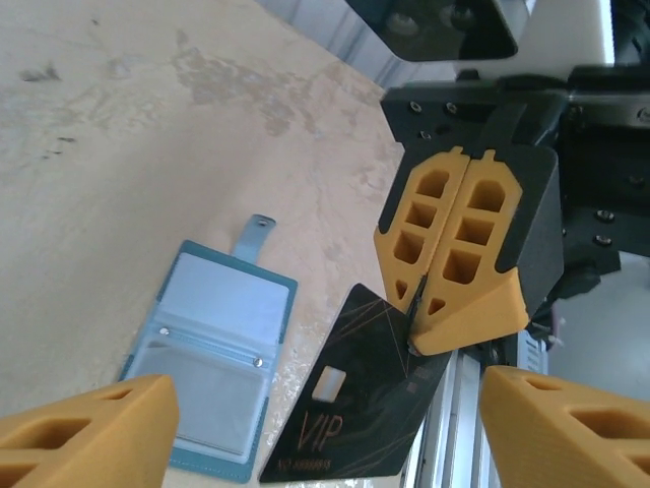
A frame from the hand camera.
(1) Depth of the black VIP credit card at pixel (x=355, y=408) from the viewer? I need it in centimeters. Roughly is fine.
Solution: 12 centimeters
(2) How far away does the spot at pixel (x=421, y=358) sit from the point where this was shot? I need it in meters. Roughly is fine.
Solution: 0.14 meters
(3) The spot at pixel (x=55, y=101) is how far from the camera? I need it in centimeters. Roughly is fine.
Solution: 34 centimeters
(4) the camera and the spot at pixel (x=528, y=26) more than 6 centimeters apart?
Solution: yes
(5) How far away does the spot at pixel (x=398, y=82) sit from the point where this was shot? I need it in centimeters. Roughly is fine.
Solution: 64 centimeters
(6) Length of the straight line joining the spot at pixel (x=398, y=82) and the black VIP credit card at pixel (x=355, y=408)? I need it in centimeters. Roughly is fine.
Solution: 62 centimeters
